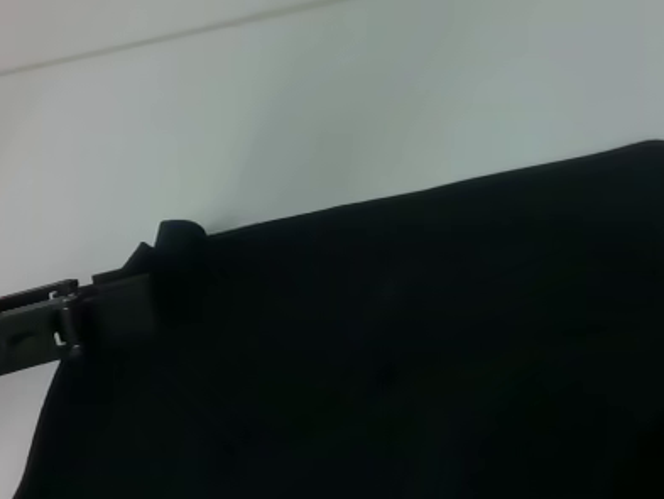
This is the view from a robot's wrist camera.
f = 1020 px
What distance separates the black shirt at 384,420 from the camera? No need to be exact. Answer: 32 cm
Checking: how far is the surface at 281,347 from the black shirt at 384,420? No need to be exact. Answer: 6 cm
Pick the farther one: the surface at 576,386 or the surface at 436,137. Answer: the surface at 436,137
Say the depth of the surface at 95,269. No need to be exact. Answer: 49 cm
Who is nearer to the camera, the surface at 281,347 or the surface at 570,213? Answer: the surface at 570,213
